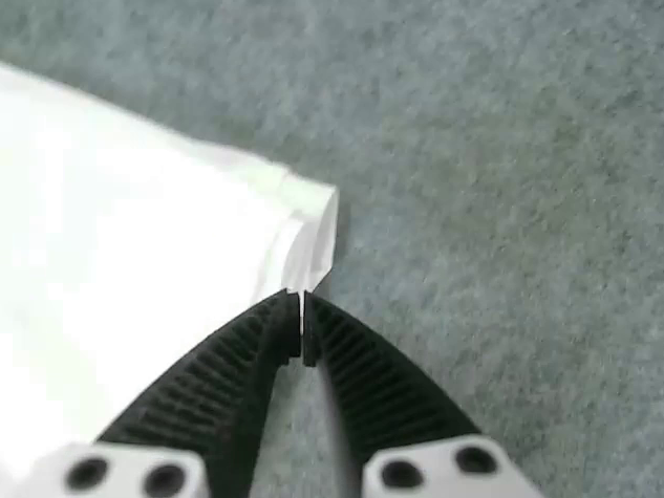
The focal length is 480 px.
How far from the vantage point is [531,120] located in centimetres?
19.0

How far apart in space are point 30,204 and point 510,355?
20.3 cm

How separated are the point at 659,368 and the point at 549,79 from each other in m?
0.142

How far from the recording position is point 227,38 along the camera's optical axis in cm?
17.2

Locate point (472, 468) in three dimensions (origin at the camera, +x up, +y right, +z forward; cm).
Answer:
(-3.5, 2.3, 7.7)

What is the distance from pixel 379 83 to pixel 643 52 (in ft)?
0.352

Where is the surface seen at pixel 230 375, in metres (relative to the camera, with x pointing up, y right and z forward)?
(-0.026, -0.021, 0.098)

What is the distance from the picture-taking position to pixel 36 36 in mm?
165

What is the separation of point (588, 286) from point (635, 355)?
43 millimetres

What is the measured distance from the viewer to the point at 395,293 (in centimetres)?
20.0

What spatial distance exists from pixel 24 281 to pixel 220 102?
0.330 feet

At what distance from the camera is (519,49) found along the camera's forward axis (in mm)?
184

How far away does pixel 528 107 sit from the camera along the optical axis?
0.189 meters

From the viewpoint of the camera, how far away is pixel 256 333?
11.4 cm

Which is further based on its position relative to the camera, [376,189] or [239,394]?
[376,189]

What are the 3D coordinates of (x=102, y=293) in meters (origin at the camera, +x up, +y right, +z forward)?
(-0.017, -0.088, 0.184)

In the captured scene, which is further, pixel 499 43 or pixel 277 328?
pixel 499 43

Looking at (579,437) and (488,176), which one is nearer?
(488,176)

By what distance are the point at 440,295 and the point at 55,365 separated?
0.158 metres

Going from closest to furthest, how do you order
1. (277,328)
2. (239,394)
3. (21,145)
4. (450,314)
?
(239,394), (277,328), (21,145), (450,314)

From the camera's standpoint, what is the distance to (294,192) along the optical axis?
179 mm

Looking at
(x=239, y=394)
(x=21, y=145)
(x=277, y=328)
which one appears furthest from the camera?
(x=21, y=145)

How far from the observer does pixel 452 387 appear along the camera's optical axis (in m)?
0.212
